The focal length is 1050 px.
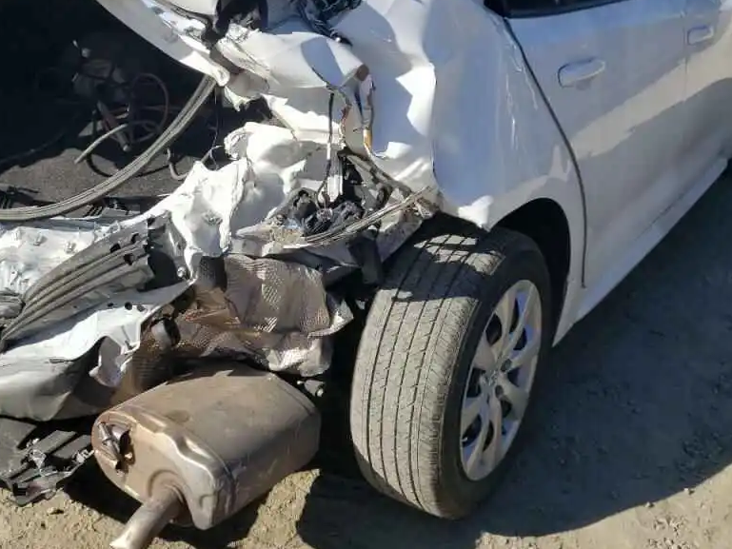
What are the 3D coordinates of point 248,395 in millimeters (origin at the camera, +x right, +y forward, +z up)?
(-280, 2514, -288)

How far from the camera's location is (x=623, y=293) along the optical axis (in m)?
4.23

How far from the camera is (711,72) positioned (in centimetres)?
406

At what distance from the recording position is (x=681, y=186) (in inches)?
162

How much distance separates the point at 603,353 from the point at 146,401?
192cm

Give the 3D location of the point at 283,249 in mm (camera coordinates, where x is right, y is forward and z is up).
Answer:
(-180, 2276, 54)

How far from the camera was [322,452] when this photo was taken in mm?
3098

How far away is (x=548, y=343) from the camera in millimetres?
3183

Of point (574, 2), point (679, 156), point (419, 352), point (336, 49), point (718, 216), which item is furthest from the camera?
point (718, 216)

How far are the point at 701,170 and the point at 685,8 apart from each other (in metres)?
0.89

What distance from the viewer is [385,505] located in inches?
117

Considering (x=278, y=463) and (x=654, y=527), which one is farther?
(x=654, y=527)

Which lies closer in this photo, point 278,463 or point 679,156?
point 278,463

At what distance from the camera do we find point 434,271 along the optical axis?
2.58m

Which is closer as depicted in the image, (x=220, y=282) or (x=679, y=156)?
(x=220, y=282)

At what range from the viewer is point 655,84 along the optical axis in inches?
136

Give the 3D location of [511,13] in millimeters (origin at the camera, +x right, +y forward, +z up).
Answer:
(371, 2690, 666)

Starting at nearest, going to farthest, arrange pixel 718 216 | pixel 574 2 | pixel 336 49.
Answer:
pixel 336 49 → pixel 574 2 → pixel 718 216

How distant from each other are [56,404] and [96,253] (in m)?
0.42

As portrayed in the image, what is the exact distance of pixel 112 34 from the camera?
9.85ft

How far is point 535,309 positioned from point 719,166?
209 centimetres

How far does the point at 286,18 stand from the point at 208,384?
0.90 m

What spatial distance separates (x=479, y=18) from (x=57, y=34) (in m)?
1.33
